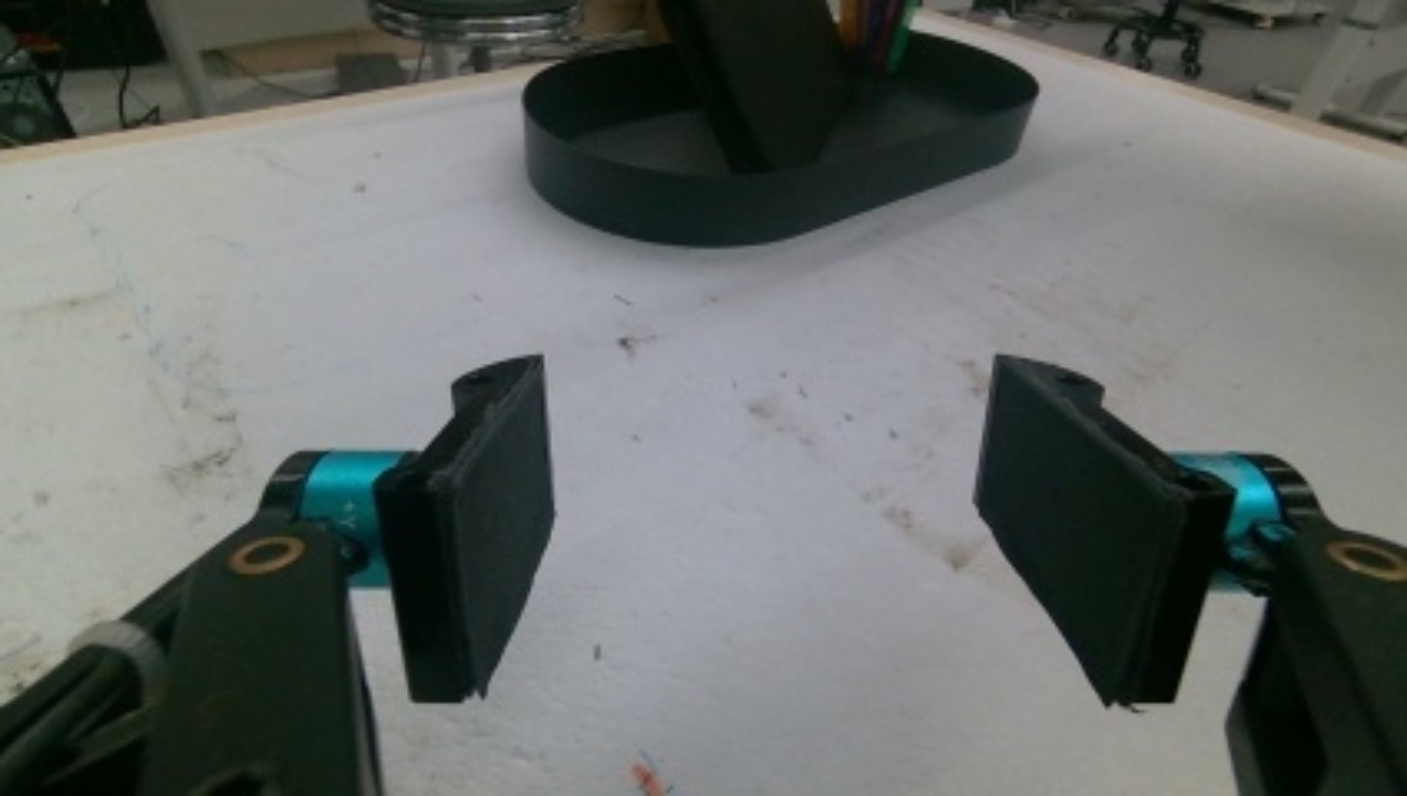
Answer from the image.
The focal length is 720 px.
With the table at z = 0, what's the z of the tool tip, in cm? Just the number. 6.4
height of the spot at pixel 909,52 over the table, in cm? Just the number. 2.0
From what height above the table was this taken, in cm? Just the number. 14.3
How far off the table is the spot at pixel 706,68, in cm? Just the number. 5.6
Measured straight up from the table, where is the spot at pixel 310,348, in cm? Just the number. 0.0
